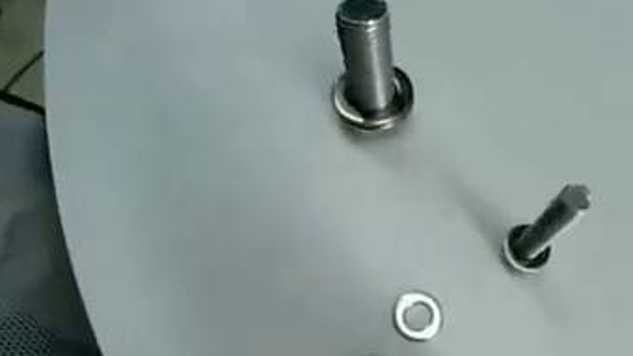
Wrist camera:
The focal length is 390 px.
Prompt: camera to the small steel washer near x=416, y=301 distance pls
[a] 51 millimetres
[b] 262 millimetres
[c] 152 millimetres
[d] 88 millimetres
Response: c

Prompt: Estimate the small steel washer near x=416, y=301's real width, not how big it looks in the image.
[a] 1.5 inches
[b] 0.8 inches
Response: b

